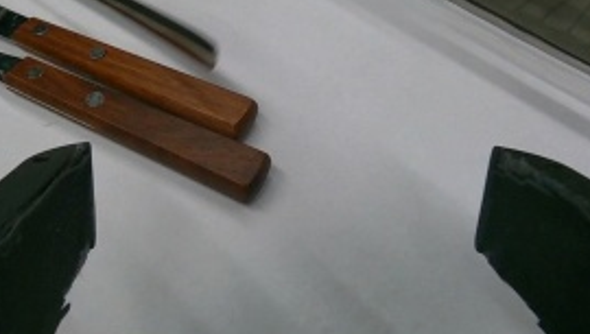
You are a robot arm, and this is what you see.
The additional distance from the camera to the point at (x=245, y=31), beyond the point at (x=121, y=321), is 6.4 centimeters.
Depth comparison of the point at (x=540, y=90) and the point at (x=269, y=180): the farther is the point at (x=540, y=90).
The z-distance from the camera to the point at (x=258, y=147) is 15.6 centimeters.
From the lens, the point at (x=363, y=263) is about 13.9 centimeters away.
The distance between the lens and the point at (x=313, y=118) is 16.5 centimeters.
